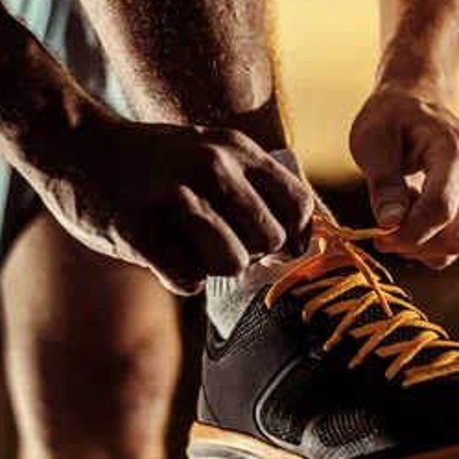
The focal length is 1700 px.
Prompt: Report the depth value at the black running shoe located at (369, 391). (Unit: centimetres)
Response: Somewhere near 113.7 cm.

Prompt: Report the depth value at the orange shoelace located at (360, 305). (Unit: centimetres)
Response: Somewhere near 117.8 cm.

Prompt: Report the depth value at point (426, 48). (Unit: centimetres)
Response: Somewhere near 135.5 cm.

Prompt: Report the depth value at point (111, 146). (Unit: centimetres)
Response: Somewhere near 102.1 cm.

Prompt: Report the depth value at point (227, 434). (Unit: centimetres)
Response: Somewhere near 122.1 cm.

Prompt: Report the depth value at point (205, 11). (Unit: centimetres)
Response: Somewhere near 118.3 cm.

